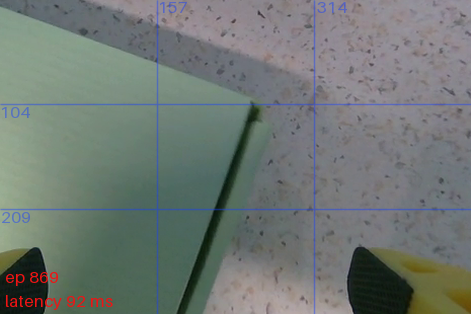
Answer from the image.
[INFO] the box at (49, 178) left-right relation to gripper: left
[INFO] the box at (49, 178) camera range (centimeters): 13
